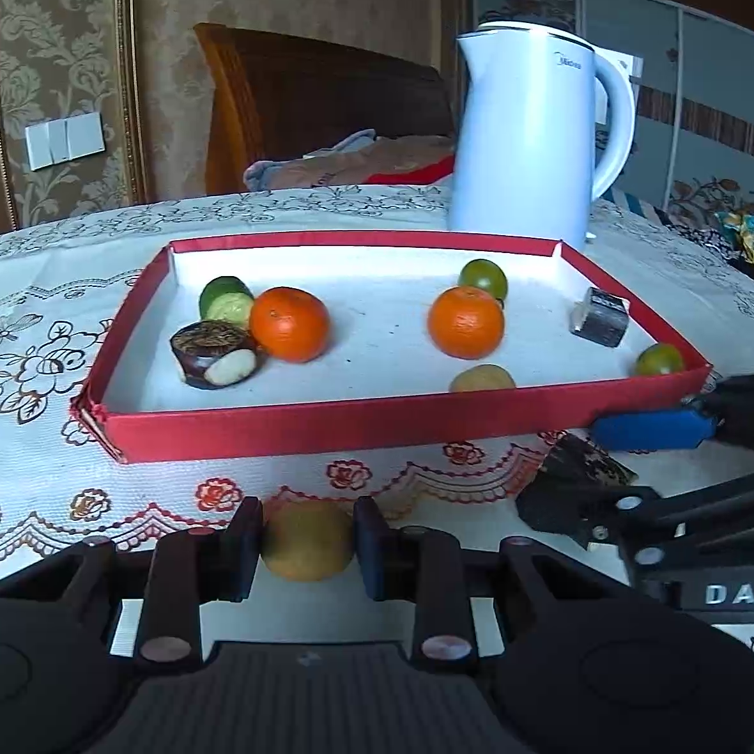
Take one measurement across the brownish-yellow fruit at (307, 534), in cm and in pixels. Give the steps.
Actual size ≈ 2.4 cm
Opposite edges: (307, 501), (307, 581)
Size in pixels = 581 − 501 = 80 px
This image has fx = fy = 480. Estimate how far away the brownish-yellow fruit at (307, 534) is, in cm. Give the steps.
Distance = focal length × actual size / size in pixels = 480 × 2.4 / 80 = 14.4 cm
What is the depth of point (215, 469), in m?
0.195
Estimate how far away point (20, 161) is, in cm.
70.6
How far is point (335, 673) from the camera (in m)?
0.056
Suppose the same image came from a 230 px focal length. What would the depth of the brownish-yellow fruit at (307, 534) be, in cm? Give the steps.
Distance = focal length × actual size / size in pixels = 230 × 2.4 / 80 = 6.9 cm
